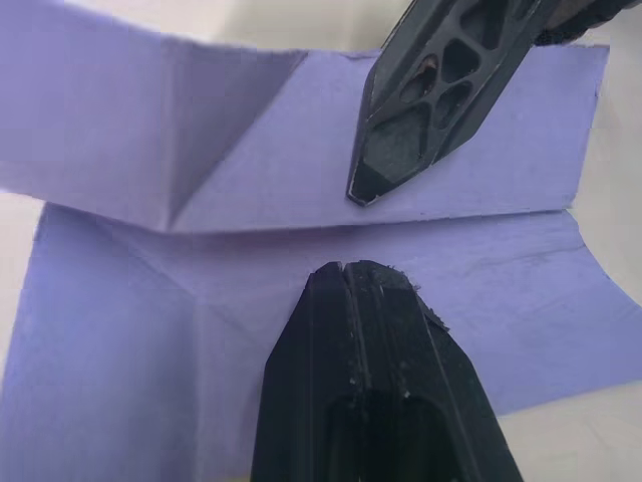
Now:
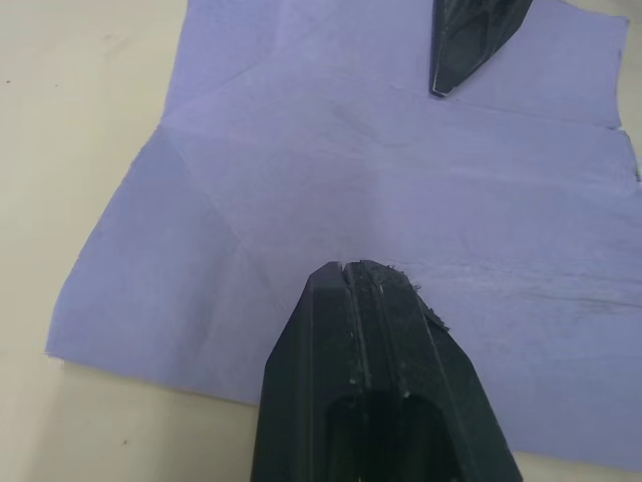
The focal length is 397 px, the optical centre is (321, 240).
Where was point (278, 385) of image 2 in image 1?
on the gripper
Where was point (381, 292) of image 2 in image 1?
on the gripper
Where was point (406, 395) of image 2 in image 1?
on the gripper
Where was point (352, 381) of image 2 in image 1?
on the gripper
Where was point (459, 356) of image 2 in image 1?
on the gripper
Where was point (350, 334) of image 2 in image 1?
on the gripper
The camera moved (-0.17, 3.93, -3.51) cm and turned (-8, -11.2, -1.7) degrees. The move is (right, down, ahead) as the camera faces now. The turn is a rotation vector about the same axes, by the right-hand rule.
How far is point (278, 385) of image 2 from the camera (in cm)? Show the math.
In image 1: it moves with the camera, so can't triangulate
Estimated depth ≈ 6.2 cm
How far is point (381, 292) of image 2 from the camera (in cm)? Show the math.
In image 1: it moves with the camera, so can't triangulate
Estimated depth ≈ 7.1 cm
